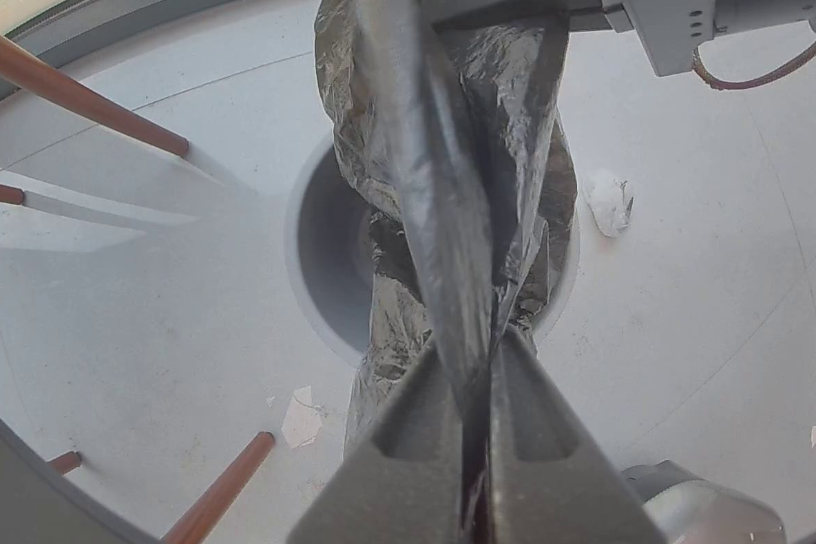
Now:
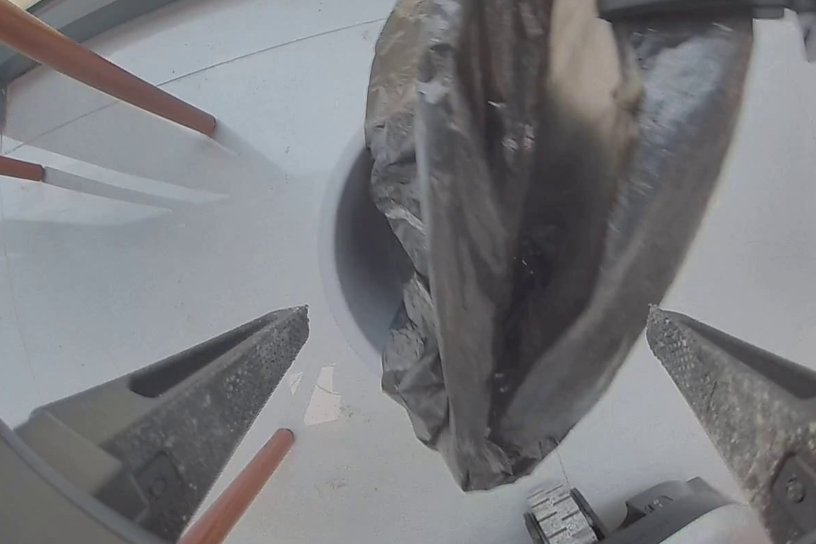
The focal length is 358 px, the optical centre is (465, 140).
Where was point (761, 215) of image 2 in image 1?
[712, 213]
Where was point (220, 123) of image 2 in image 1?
[192, 145]
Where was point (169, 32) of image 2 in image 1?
[141, 59]
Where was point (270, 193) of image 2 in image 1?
[242, 210]
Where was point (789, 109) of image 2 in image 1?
[736, 111]
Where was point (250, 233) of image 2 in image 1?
[224, 249]
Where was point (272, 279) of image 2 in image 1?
[246, 292]
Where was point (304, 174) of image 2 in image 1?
[273, 192]
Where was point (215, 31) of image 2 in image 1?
[186, 58]
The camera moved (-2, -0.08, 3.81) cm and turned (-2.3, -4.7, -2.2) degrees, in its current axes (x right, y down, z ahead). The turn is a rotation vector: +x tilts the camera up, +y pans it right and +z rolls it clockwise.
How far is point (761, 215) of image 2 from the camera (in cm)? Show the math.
Match in image 1: (712, 213)
Lens distortion: too large to triangulate
Depth ≈ 53.4 cm
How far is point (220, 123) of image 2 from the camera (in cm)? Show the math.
Match in image 1: (192, 145)
Lens distortion: too large to triangulate
Depth ≈ 42.7 cm
